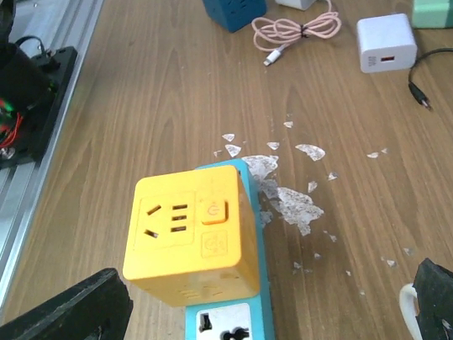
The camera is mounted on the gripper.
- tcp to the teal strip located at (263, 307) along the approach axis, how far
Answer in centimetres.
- 7.3cm
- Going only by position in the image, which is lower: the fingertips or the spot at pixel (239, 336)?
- The spot at pixel (239, 336)
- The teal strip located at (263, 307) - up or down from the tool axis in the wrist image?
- Down
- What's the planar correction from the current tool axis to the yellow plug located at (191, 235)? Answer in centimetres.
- Left: 4.0cm / down: 2.8cm
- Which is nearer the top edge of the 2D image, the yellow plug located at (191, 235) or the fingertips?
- The yellow plug located at (191, 235)
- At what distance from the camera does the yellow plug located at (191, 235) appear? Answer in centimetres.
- 16.4cm
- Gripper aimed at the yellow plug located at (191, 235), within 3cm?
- No
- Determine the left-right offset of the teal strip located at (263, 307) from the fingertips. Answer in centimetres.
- Left: 0.5cm
